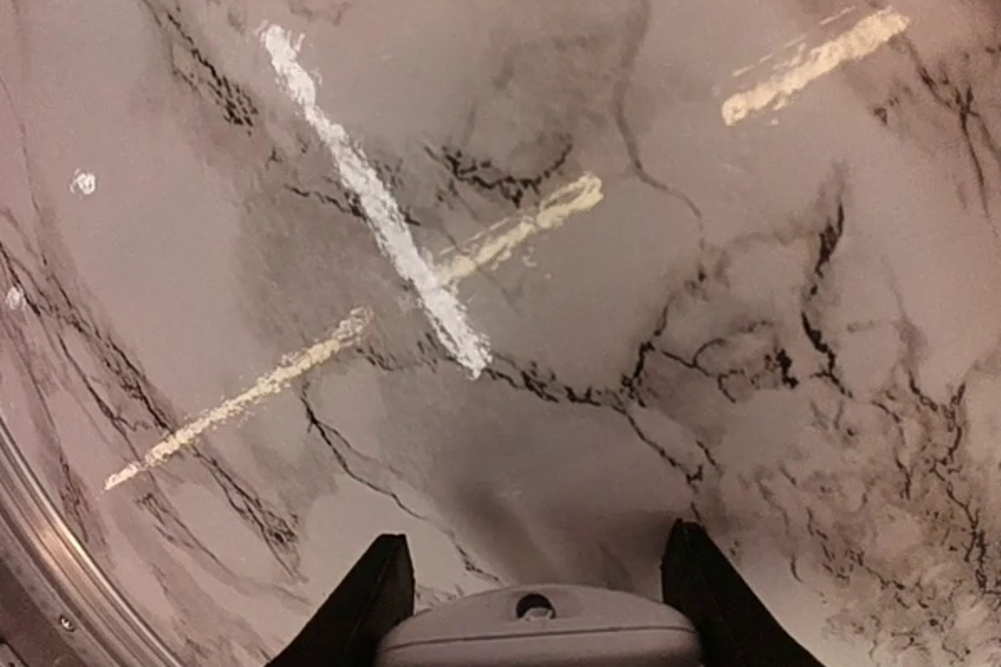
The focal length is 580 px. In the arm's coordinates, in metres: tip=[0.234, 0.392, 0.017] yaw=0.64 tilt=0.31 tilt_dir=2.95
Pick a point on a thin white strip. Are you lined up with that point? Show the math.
Thin white strip: at (445, 312)
Spot straight below the gripper: (543, 532)
Error right in the picture: about -0.016 m
Error up in the picture: about 0.043 m
Picture right, in the arm's axes = (cos(yaw), sin(yaw)) = (cos(0.64), sin(0.64)) = (0.802, 0.597)
Picture up, in the arm's axes = (-sin(yaw), cos(yaw)) = (-0.597, 0.802)
Move = error right * picture right + error up * picture up = -0.016 * (0.802, 0.597) + 0.043 * (-0.597, 0.802) = (-0.039, 0.025) m
Target = tip + move = (0.234, 0.392) + (-0.039, 0.025) = (0.195, 0.417) m
Distance to move = sqrt((-0.039)^2 + 0.025^2) = 0.046 m
Lined up (within 0.02 m)? 0.046 >= 0.02, so no
